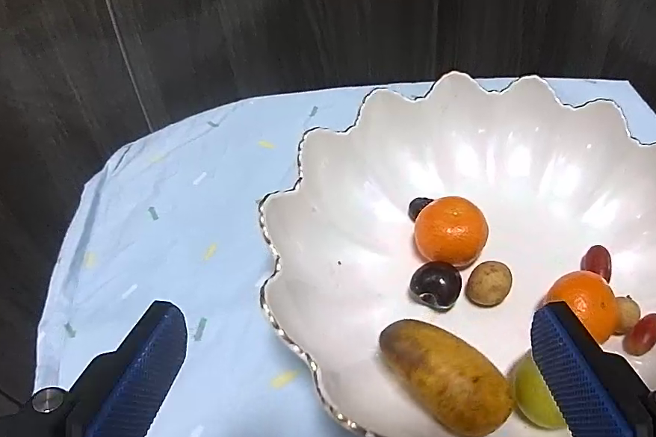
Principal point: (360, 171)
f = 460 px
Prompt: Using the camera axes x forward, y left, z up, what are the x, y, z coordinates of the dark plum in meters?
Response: (0.253, -0.044, -0.060)

